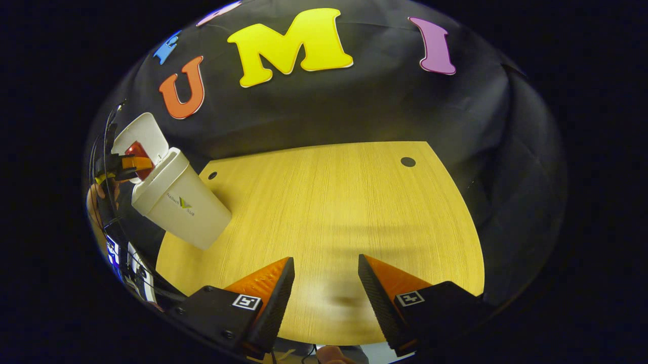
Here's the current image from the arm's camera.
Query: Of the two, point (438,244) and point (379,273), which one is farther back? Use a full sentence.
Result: Between point (438,244) and point (379,273), the greater distance from the camera belongs to point (438,244).
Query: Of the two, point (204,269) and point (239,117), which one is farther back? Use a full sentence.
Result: Between point (204,269) and point (239,117), the greater distance from the camera belongs to point (239,117).
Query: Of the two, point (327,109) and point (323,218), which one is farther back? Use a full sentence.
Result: Between point (327,109) and point (323,218), the greater distance from the camera belongs to point (327,109).
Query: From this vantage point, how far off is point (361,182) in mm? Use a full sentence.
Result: Looking through the camera, point (361,182) is about 477 mm away.
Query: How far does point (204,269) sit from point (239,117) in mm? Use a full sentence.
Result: The estimated distance from point (204,269) to point (239,117) is 607 mm.
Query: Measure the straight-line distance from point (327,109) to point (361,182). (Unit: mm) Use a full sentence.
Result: Measured point to point, point (327,109) and point (361,182) are 295 mm apart.
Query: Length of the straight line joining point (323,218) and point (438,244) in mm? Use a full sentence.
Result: The vector from point (323,218) to point (438,244) has a length of 306 mm.
